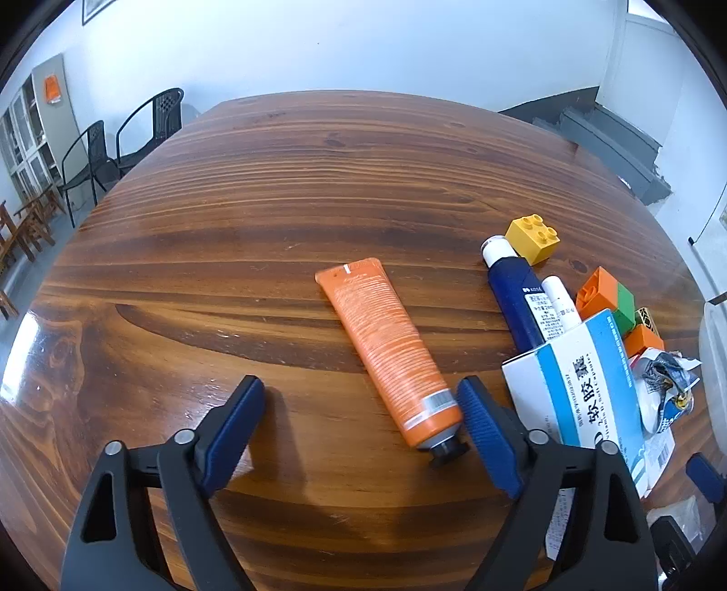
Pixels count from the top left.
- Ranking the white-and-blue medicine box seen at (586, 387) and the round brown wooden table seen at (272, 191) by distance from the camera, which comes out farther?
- That would be the round brown wooden table.
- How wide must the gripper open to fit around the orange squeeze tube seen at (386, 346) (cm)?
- Around 2.8 cm, I'd say.
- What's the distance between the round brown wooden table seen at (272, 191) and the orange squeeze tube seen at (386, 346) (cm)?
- About 17.6 cm apart.
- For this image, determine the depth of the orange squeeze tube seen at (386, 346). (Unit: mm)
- The camera is 118 mm from the orange squeeze tube seen at (386, 346).
